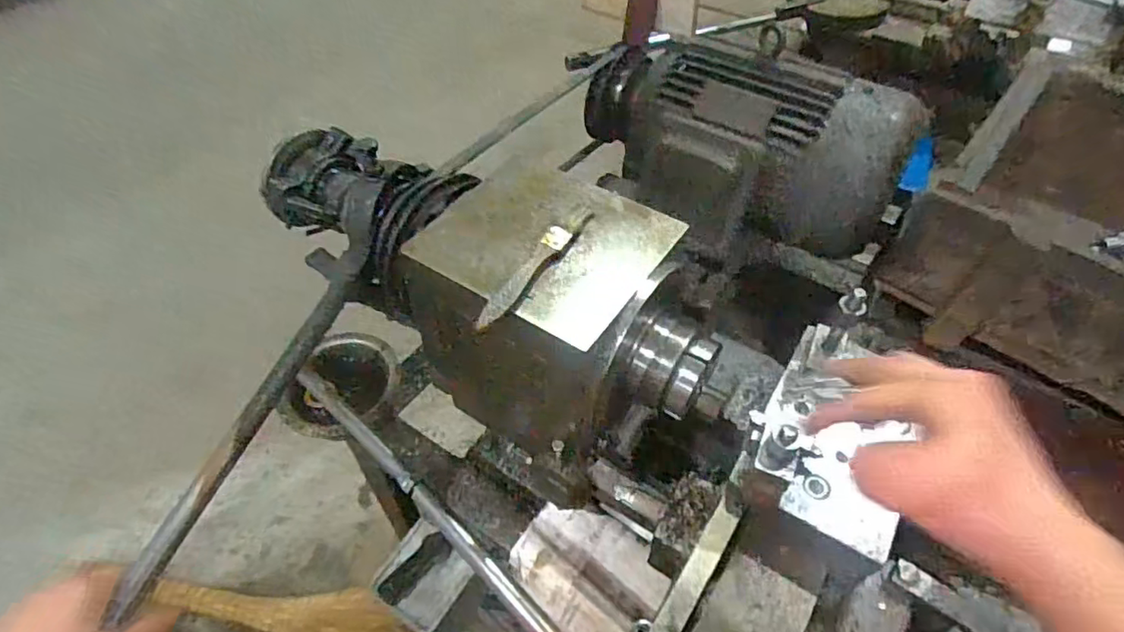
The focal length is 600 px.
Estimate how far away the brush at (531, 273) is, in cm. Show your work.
Edges: (582, 212), (480, 332)
Actual size across the line of sight ≈ 11.6 cm
Size in pixels = sqrt((582 - 480)^2 + (332 - 212)^2) = 157 px
Depth = focal length * actual size / size in pixels = 600 * 11.6 / 157 = 44.3 cm
